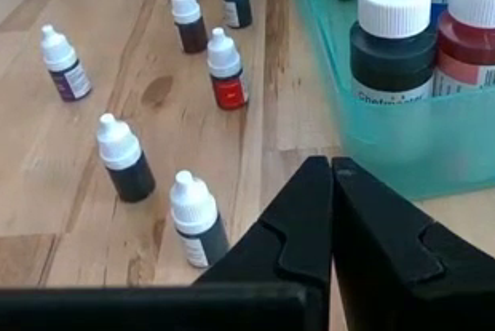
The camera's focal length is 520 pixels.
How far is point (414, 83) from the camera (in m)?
0.208
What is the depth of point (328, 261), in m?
0.065
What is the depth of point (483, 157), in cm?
21.7
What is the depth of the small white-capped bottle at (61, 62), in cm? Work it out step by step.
Actual size ≈ 4.7 cm
Edge pixels: (43, 26), (79, 97)
Apparent size = sqrt((79 - 43)^2 + (97 - 26)^2) = 80 px
Depth = focal length * actual size / apparent size = 520 * 4.7 / 80 = 30.6 cm
